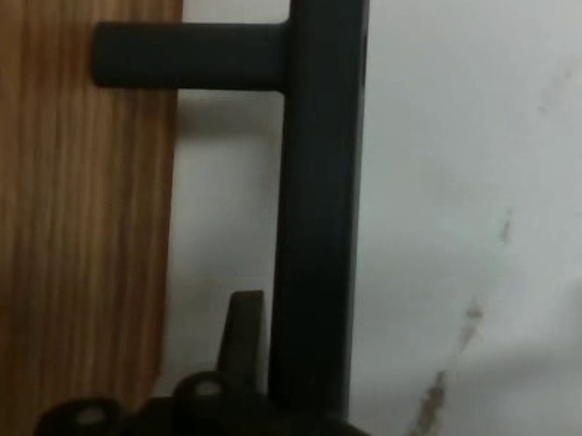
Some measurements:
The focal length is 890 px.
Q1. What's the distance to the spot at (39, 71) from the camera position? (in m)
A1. 0.163

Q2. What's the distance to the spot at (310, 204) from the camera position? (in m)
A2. 0.166

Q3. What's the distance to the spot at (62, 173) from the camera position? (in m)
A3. 0.176

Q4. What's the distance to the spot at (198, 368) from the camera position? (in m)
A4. 0.239

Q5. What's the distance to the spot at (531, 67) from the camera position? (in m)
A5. 0.228

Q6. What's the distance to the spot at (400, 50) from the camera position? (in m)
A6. 0.236

